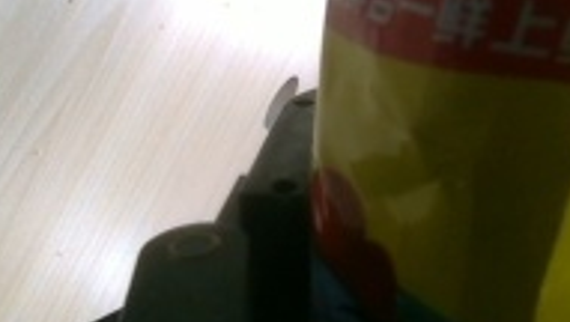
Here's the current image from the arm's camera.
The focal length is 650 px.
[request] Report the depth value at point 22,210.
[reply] 12.3in
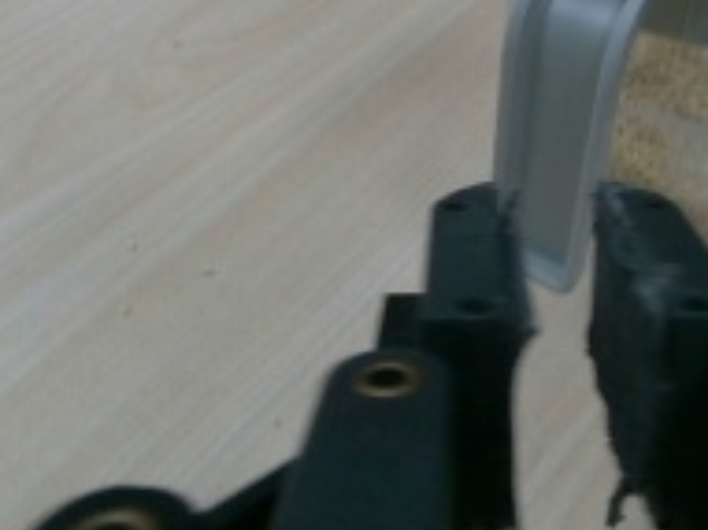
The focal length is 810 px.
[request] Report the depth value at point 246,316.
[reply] 8.1in
